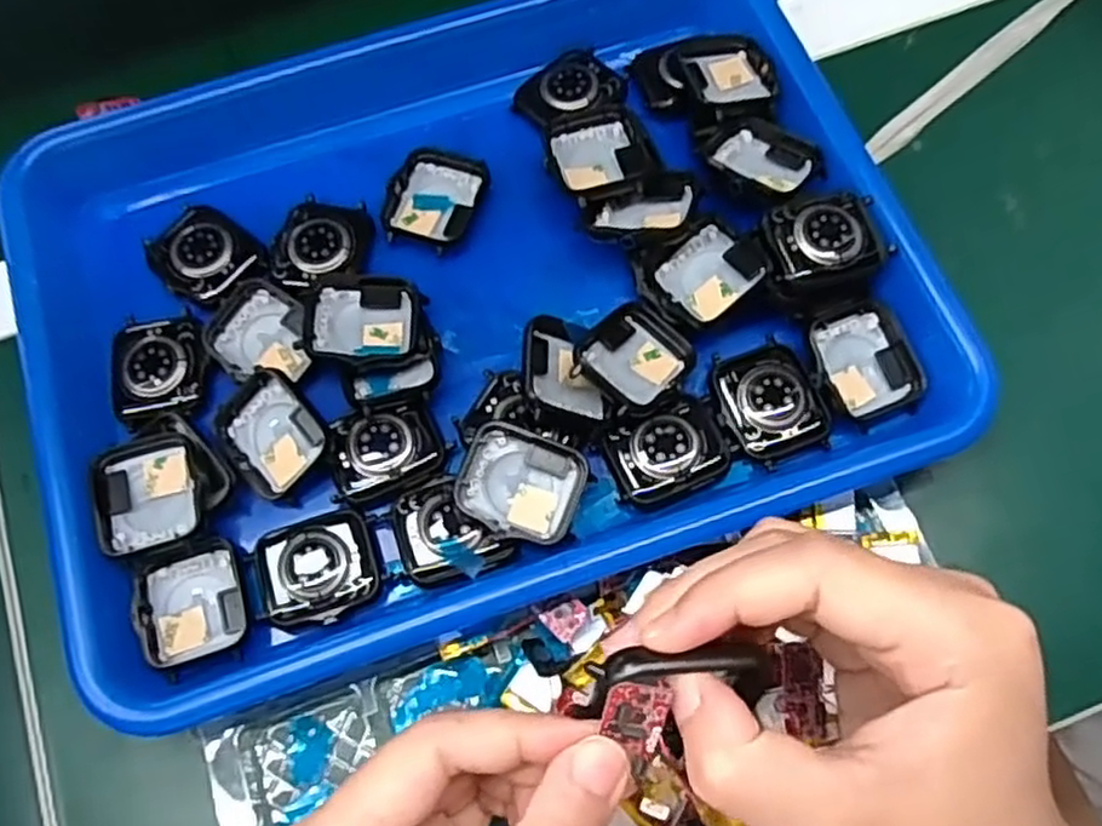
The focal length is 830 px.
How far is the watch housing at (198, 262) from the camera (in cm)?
33.6
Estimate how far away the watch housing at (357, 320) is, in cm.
31.8
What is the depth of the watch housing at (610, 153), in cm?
33.3
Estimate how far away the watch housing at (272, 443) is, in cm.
30.6
